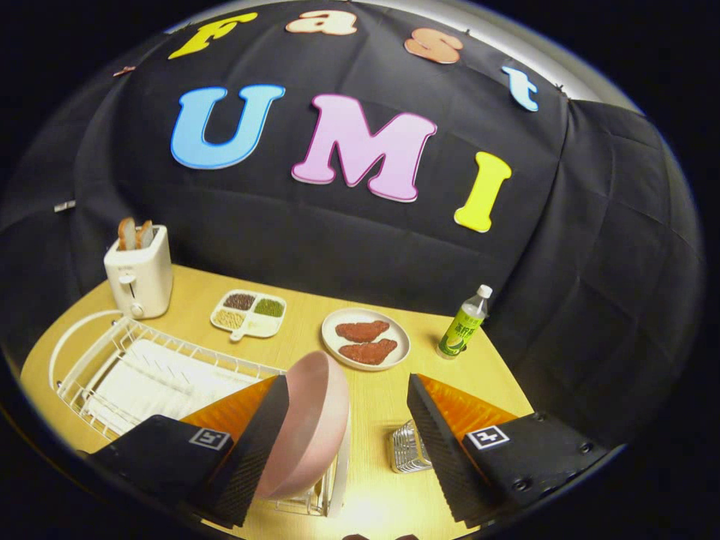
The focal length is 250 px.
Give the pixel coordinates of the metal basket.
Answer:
[408,448]

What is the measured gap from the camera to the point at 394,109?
49.6 cm

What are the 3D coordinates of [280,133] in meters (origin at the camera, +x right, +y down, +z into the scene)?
(-0.185, -0.378, 0.481)

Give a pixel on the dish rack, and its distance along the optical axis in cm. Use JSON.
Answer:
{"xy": [167, 371], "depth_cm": 27.1}

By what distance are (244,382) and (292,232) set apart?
42.6cm

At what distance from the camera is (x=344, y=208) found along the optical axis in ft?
1.973

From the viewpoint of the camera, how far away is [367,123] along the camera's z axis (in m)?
0.505

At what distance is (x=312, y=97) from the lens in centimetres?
44.7

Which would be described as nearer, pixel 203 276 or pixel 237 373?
pixel 237 373

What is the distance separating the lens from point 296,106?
0.452 m

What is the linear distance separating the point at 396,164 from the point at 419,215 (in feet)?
0.570

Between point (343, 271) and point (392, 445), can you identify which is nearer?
point (392, 445)

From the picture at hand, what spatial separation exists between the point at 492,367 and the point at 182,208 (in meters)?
0.933

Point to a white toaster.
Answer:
(137, 273)

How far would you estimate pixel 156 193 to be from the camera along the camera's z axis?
471mm

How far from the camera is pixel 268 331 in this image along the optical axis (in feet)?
1.462

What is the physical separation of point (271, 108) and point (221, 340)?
612 millimetres

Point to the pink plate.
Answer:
[308,427]

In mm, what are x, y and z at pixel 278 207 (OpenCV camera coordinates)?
(-201, -180, 570)

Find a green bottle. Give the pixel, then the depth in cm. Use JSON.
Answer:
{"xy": [464, 322], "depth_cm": 47.3}

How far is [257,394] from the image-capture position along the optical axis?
0.348 feet

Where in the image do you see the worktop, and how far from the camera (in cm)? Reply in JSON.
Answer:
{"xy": [391, 420], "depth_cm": 33.1}

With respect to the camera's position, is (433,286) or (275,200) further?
(433,286)
